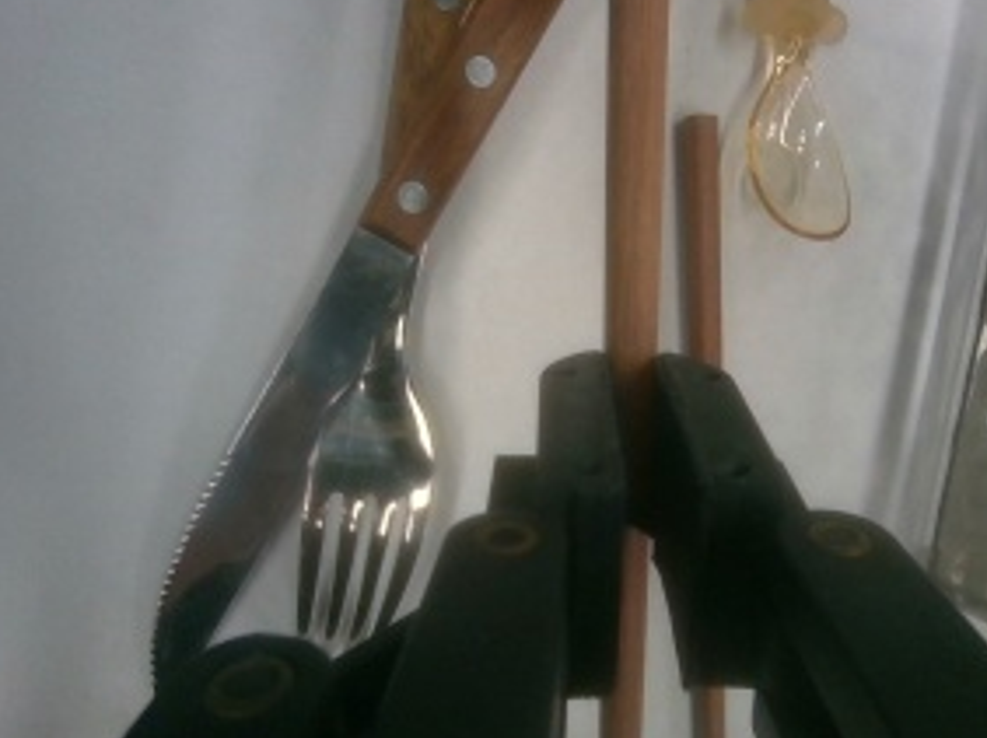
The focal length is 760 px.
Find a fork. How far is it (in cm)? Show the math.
Pixel: (365, 512)
Edges: (311, 455), (432, 474)
Span in pixels = √((432 − 311)² + (474 − 455)²) = 122 px
Actual span ≈ 2.4 cm
Depth = focal length × actual span ÷ span in pixels = 760 × 2.4 ÷ 122 = 15.0 cm
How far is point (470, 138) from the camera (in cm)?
14.7
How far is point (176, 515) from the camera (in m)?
0.157
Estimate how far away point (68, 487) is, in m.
0.150
